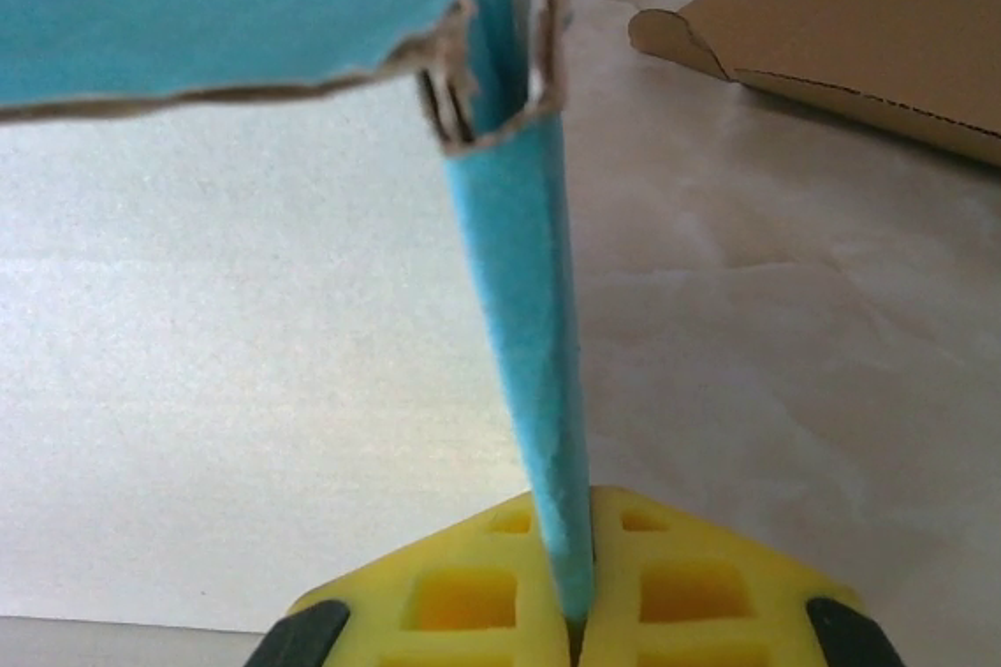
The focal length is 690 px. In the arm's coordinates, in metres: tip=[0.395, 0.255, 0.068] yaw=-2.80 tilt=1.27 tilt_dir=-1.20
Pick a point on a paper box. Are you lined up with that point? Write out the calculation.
Paper box: at (264, 143)
Going straight down, the gripper lands at: (567, 527)
Gap right in the picture ~ -0.023 m
Gap up in the picture ~ 0.010 m
Picture right, in the arm's axes = (cos(yaw), sin(yaw)) = (cos(-2.80), sin(-2.80)) = (-0.942, -0.335)
Picture up, in the arm's axes = (-sin(yaw), cos(yaw)) = (0.335, -0.942)
Move = gap right * picture right + gap up * picture up = -0.023 * (-0.942, -0.335) + 0.010 * (0.335, -0.942) = (0.025, -0.002) m
Goal = tip + move = (0.395, 0.255) + (0.025, -0.002) = (0.420, 0.253) m
Distance to move = sqrt(0.025**2 + (-0.002)**2) = 0.025 m
Lined up (within 0.02 m)? 0.025 >= 0.02, so no
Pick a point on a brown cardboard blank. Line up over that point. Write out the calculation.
Brown cardboard blank: at (975, 46)
Going straight down, the gripper lands at: (567, 527)
Gap right in the picture ~ 0.155 m
Gap up in the picture ~ 0.207 m
Picture right, in the arm's axes = (cos(yaw), sin(yaw)) = (cos(-2.80), sin(-2.80)) = (-0.942, -0.335)
Picture up, in the arm's axes = (-sin(yaw), cos(yaw)) = (0.335, -0.942)
Move = gap right * picture right + gap up * picture up = 0.155 * (-0.942, -0.335) + 0.207 * (0.335, -0.942) = (-0.077, -0.247) m
Goal = tip + move = (0.395, 0.255) + (-0.077, -0.247) = (0.318, 0.008) m
Distance to move = sqrt((-0.077)**2 + (-0.247)**2) = 0.259 m
Lined up already (within 0.02 m)? 0.259 >= 0.02, so no
